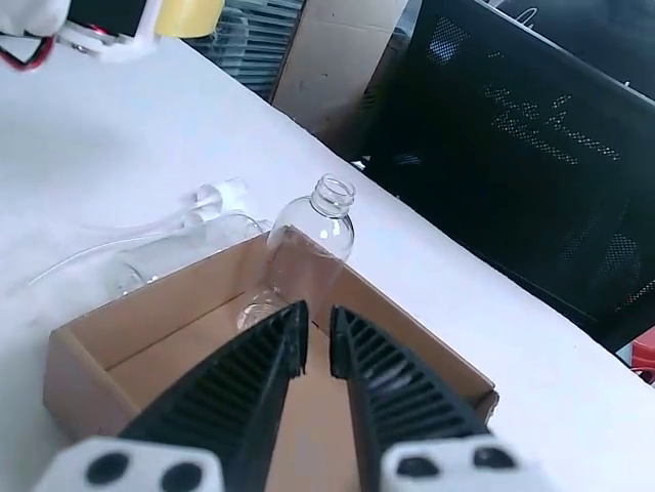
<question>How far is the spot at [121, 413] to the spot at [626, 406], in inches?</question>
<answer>It's about 15.5 in.</answer>
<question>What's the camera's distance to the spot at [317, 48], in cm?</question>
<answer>Maybe 107.4 cm.</answer>
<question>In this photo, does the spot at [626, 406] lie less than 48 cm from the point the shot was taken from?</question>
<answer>yep</answer>
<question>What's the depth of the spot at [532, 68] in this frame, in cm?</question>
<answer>Roughly 48.9 cm from the viewpoint.</answer>
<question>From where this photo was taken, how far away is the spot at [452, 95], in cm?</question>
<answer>I'd estimate 54.9 cm.</answer>
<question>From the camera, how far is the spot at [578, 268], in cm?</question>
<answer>It's roughly 54.8 cm from the lens.</answer>
